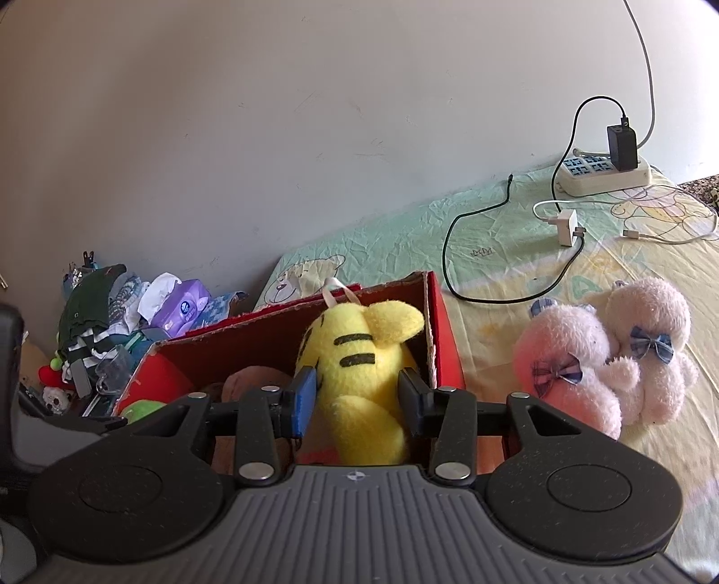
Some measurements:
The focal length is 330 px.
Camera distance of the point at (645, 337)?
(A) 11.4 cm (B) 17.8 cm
B
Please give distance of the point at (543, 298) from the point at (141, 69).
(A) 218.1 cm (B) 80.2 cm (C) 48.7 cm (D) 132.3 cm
B
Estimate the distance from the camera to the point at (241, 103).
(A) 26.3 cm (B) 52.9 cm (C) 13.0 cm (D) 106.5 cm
B
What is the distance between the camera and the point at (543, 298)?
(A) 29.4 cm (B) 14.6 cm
A
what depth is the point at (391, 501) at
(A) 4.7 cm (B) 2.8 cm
A
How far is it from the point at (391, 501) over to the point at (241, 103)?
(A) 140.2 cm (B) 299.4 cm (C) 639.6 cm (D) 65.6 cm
D
